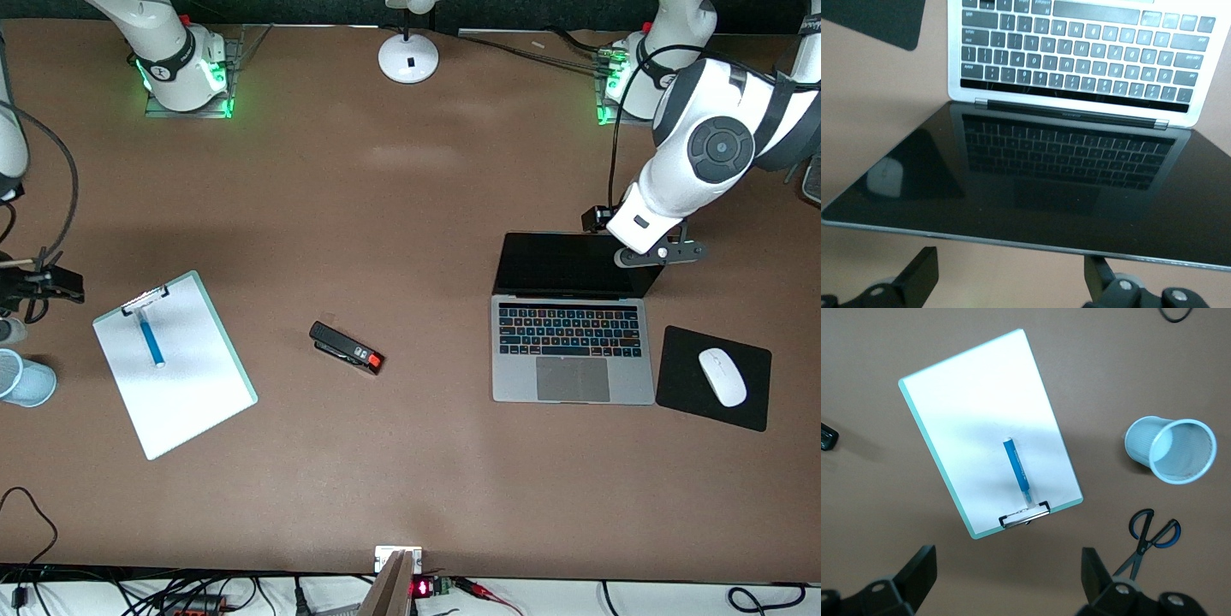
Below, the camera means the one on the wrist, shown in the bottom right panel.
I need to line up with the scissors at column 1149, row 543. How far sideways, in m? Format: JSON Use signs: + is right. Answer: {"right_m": 0.245}
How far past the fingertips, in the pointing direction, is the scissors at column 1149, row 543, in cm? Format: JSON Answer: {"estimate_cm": 28.8}
